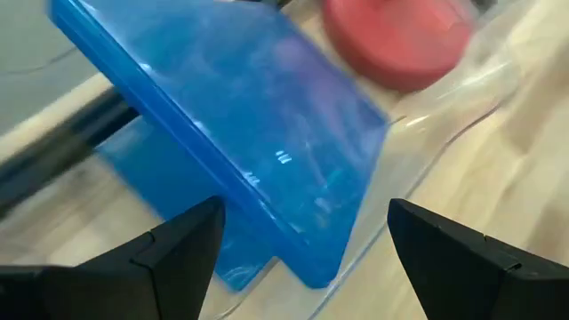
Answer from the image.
[INFO] the blue case at pixel column 148, row 159 distance (gripper tips) (centimeters): 12.2
